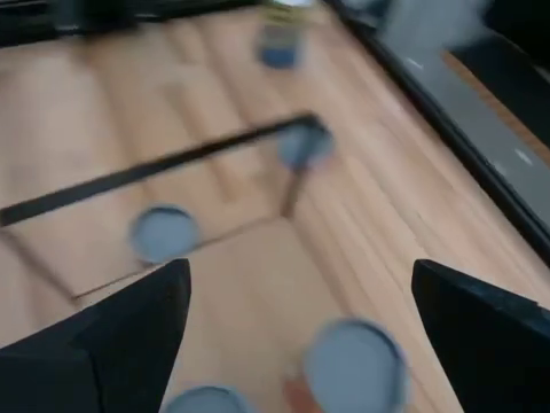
**Find the distance between point [199, 200] and the camera.**
0.414 metres

**Tell me which of point [253, 54] and point [303, 339] sits nearer to the lens.**
Point [303, 339]

**As seen in the photo, which lies farther from the camera: point [494, 345] or point [445, 392]?**
Point [445, 392]

**In this picture, how far from the camera is point [236, 247]?**
0.342 metres

**What depth does the camera see point [26, 256] at?**
0.354 metres

